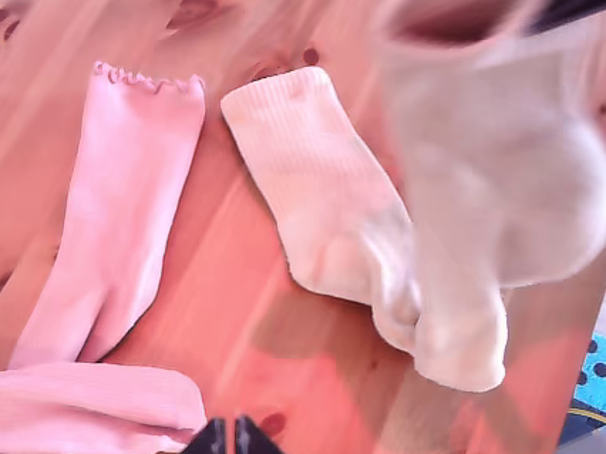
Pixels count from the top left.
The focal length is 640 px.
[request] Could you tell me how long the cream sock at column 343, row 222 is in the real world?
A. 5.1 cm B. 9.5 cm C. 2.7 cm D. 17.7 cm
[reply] D
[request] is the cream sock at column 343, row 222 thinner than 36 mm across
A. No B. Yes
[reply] A
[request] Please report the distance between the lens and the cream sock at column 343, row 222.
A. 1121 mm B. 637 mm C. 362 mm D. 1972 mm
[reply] C
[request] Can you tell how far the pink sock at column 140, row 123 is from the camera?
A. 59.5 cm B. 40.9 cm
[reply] B
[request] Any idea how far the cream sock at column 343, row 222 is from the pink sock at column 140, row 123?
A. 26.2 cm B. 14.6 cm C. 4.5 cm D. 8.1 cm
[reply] B
